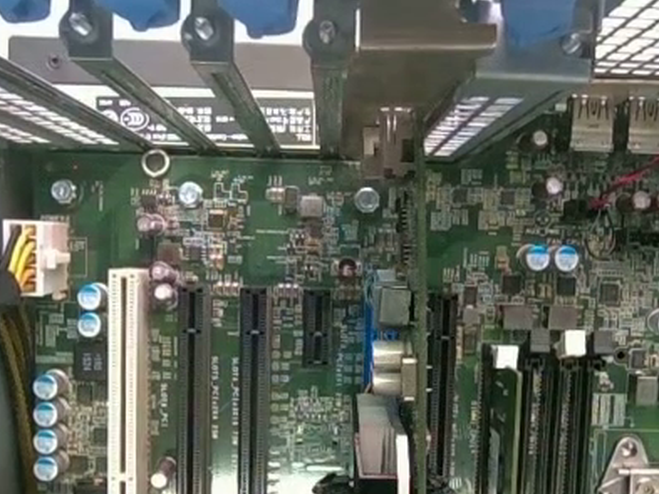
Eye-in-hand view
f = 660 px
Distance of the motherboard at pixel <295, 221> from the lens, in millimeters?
221 mm

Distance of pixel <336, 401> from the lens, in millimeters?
220 mm

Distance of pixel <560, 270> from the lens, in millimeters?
213 mm

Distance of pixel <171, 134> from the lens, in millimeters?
193 mm

